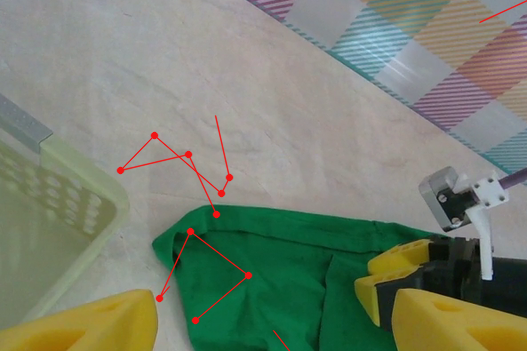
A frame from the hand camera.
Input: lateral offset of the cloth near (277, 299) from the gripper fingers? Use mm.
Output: right: 4
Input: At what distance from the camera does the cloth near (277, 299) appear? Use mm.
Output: 291
